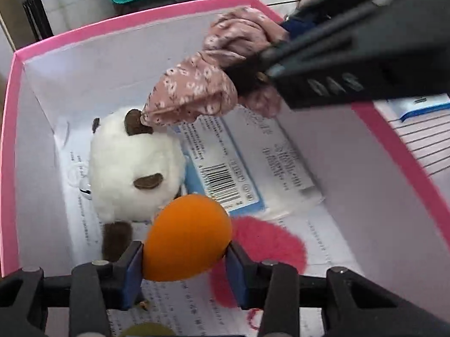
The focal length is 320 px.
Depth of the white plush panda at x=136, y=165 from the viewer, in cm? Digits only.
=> 19.8
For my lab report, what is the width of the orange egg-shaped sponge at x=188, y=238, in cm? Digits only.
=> 3.9
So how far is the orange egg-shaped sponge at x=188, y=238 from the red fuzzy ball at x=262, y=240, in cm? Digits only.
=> 6.7
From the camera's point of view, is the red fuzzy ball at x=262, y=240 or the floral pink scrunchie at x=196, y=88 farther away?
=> red fuzzy ball
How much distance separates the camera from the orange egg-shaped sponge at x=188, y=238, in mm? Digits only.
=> 142
